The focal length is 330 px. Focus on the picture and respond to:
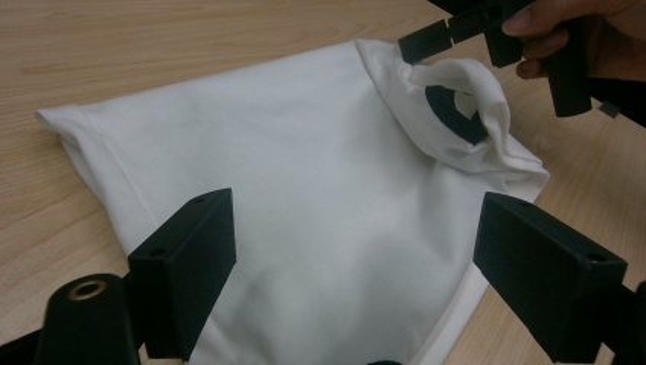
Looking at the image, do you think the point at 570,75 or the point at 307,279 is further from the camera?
the point at 570,75

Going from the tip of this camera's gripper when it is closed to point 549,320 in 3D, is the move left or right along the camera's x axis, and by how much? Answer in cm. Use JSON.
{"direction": "right", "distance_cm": 4.0}

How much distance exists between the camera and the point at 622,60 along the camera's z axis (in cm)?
22.9

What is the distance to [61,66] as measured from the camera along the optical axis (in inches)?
7.38

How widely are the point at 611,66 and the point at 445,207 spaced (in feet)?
0.58

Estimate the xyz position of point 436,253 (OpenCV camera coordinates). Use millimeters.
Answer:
(56, 35, 164)

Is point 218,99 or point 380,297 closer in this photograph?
point 380,297

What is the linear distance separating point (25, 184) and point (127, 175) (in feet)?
0.13

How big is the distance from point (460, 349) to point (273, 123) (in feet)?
0.49

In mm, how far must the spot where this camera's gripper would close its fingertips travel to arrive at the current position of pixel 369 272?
49

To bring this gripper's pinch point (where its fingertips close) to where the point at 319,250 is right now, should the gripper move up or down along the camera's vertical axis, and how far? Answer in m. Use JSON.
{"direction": "down", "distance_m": 0.022}

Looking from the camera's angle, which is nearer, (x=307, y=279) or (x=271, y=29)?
(x=307, y=279)

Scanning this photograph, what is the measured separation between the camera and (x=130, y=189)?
137 mm

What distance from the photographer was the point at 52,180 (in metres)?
0.14

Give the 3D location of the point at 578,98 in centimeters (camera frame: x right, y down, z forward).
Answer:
(19.5, -6.5, 25.1)

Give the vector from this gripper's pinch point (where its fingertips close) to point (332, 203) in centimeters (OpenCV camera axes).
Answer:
(-0.5, 0.3, 5.6)

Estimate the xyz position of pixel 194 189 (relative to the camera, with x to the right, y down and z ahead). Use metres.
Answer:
(-0.057, 0.003, 0.146)

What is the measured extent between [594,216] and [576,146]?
103mm

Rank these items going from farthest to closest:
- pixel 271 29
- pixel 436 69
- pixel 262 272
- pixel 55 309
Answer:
pixel 271 29 > pixel 436 69 > pixel 262 272 > pixel 55 309

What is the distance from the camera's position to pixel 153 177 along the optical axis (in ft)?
0.48

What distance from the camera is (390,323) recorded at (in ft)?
0.45

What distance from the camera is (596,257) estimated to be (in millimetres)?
66

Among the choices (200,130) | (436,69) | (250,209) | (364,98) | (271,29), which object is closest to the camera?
(250,209)

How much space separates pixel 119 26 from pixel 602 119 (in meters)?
0.49

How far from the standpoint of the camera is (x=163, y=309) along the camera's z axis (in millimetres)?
64

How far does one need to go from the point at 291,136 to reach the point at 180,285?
13.6 cm

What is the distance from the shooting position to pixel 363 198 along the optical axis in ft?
0.59
